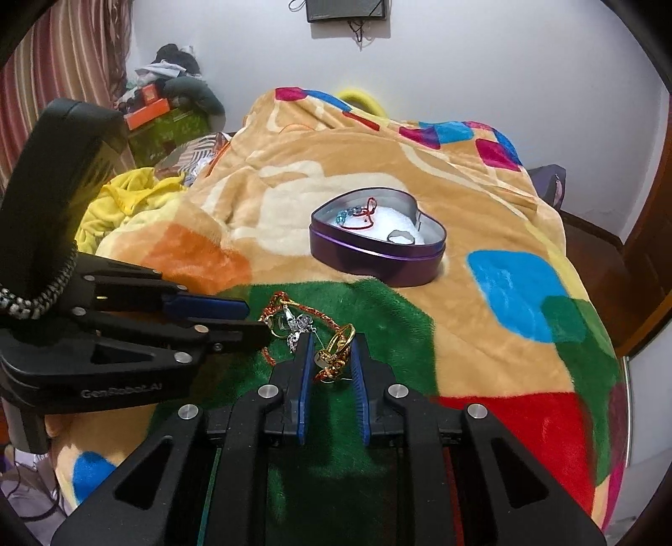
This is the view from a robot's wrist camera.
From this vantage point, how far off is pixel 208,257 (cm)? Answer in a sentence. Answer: From where the picture was taken, pixel 208,257 is about 20.5 centimeters away.
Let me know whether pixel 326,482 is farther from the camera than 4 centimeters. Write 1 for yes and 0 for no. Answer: 1
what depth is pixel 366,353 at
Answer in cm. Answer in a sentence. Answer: From the look of it, pixel 366,353 is 10.4 centimeters from the camera.
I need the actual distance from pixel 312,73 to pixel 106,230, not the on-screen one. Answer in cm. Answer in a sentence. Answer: The distance from pixel 312,73 to pixel 106,230 is 128.9 centimeters.
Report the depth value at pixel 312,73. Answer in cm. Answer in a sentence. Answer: Looking through the camera, pixel 312,73 is about 110.8 centimeters away.
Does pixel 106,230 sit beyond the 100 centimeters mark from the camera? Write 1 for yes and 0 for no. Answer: 0
